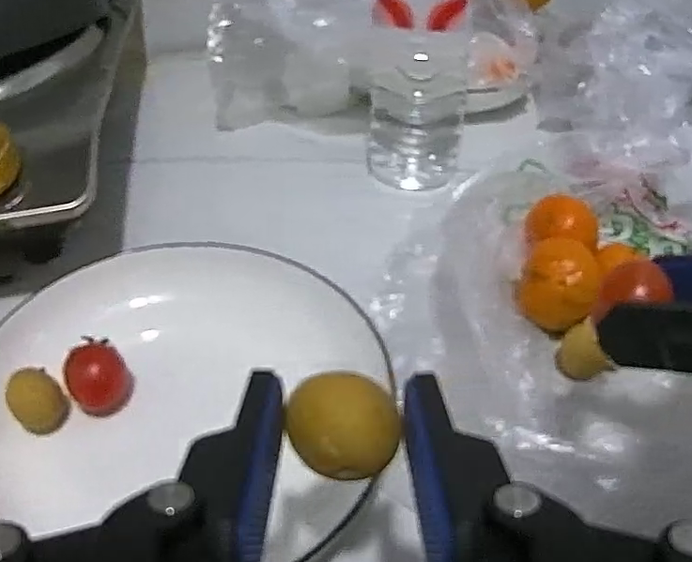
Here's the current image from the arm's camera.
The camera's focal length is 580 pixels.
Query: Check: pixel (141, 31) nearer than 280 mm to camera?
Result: no
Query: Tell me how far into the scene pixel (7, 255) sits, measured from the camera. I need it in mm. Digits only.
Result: 299
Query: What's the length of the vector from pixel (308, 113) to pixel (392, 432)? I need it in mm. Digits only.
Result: 385
